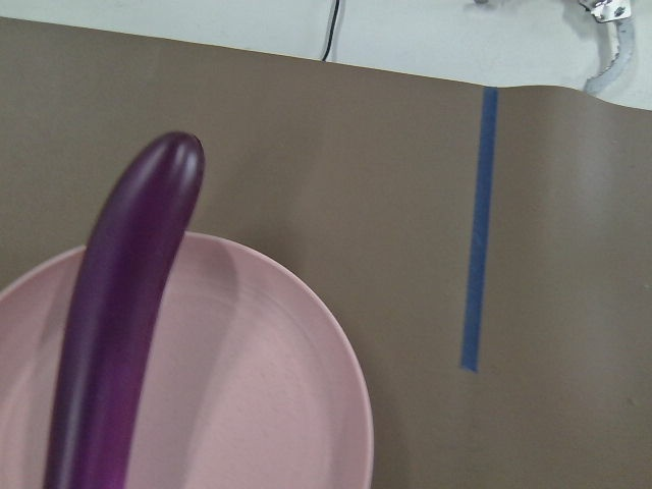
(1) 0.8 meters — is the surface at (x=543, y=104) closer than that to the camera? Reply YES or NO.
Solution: YES
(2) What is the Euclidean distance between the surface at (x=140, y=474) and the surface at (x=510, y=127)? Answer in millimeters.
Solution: about 314 millimeters
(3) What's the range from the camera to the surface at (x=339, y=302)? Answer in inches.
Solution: about 11.4 inches
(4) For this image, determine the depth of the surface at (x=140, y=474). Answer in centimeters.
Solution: about 25.6 centimeters
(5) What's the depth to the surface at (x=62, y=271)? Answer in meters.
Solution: about 0.260 meters
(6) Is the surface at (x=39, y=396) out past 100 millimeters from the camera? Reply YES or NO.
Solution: YES
